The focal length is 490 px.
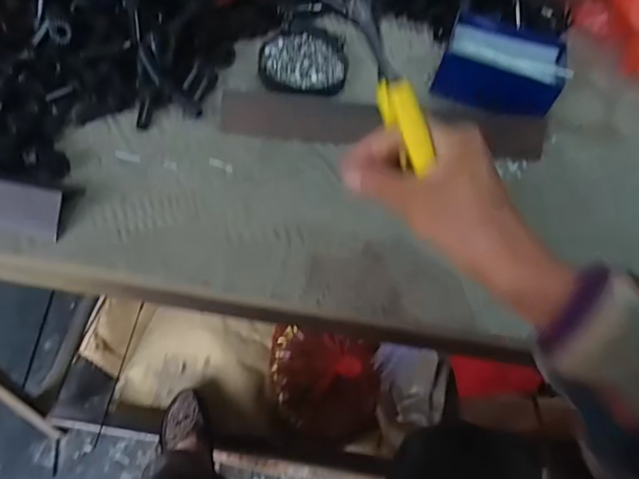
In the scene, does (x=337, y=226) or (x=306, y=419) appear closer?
(x=337, y=226)

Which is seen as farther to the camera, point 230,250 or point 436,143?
point 230,250

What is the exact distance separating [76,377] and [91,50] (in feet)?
2.914

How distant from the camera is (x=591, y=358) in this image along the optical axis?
0.261 m

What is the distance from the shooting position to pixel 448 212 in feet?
0.884

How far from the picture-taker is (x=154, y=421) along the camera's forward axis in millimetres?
946

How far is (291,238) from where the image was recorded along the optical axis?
0.364m

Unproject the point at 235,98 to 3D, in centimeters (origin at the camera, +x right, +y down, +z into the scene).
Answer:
(-7.7, -12.7, 43.9)

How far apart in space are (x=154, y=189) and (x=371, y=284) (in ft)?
0.588

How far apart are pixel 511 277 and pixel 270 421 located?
2.633ft

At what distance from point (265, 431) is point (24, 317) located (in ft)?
2.050

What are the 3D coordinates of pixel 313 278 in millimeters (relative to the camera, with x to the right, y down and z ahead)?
(-5, 28, 346)

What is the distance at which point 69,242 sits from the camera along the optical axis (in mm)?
331

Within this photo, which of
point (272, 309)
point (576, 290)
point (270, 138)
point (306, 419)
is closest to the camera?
point (576, 290)

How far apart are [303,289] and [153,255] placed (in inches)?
4.25

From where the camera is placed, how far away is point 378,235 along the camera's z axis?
372mm

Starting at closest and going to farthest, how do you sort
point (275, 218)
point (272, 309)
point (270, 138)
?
point (272, 309), point (275, 218), point (270, 138)

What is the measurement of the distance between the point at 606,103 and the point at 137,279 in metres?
0.499

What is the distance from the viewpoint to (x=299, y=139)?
42.2cm

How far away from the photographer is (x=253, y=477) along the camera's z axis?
100.3cm

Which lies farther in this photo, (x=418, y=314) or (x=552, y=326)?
(x=418, y=314)

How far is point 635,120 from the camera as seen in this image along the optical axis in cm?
51.2

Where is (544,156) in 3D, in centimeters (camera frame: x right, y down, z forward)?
(20.3, -7.5, 45.9)
